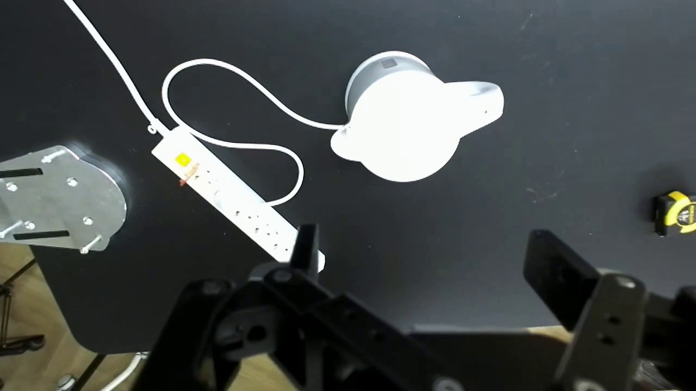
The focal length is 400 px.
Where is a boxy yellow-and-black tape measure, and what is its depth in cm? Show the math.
Pixel: (677, 214)
Edges: (674, 190), (674, 227)
Apparent span = 227 − 190 = 37 px
Physical span ≈ 5.7 cm
Depth = focal length × physical span / apparent span = 400 × 5.7 / 37 = 61.6 cm
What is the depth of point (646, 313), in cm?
10.6
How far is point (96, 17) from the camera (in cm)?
54.9
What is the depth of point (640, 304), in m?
0.105
